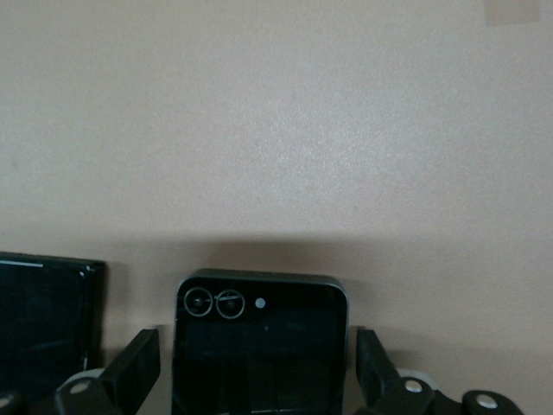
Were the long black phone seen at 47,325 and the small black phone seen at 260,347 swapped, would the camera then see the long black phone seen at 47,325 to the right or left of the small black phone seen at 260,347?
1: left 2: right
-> 2
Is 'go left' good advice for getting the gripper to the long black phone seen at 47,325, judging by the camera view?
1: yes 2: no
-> 1
